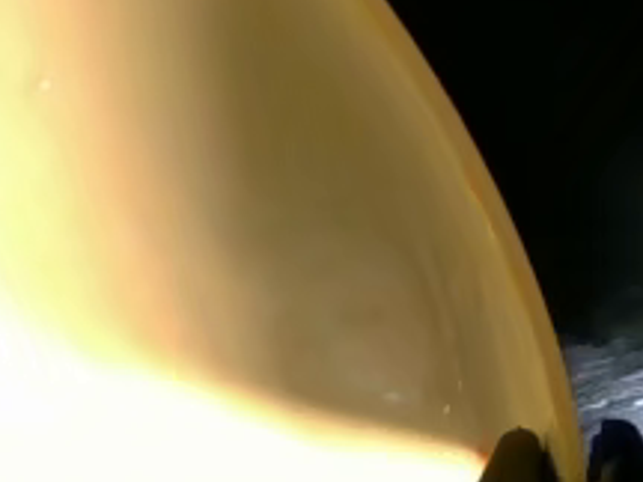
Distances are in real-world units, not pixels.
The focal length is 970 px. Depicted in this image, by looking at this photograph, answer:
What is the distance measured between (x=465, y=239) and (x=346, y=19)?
1.03 inches

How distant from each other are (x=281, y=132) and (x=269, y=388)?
2.9 cm

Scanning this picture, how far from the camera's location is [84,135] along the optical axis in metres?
0.111

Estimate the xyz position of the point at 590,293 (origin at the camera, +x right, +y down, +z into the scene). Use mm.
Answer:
(31, 6, 109)

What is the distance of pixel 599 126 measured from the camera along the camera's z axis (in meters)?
0.103

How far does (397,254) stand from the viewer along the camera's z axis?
0.105 m

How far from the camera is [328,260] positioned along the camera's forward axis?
0.353 ft

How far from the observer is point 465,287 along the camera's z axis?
102mm

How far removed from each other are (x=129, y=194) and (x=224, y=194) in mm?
11

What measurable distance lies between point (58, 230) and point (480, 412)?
51 millimetres

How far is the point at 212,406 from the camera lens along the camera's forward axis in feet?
0.382

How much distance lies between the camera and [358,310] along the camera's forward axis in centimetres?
10.8

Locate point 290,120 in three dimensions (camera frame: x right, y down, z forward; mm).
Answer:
(-3, -13, 105)

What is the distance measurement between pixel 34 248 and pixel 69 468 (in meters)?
0.027

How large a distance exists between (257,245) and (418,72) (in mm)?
26

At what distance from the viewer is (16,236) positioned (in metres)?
0.119

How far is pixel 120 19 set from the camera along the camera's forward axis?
0.106m

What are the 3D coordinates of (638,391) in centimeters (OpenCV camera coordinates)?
(3.7, 1.8, 11.0)
